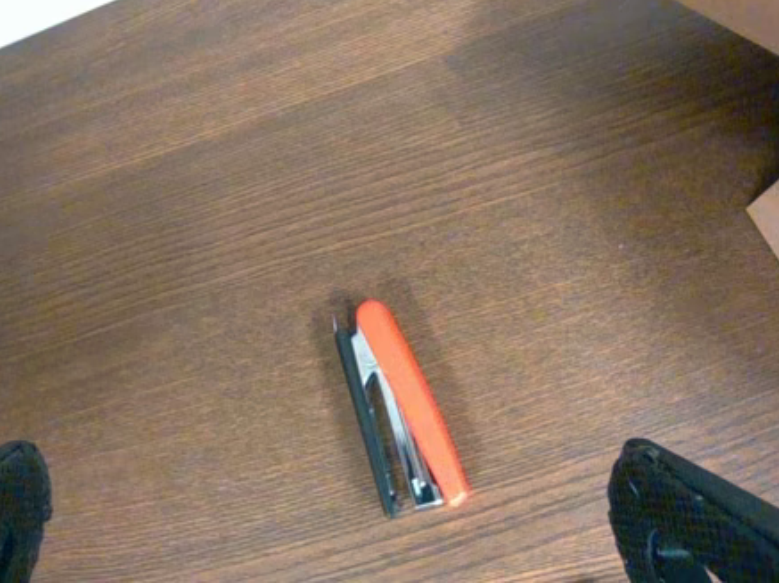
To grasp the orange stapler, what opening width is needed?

4.0 cm

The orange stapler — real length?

10.0 cm

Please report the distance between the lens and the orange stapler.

27.9 cm

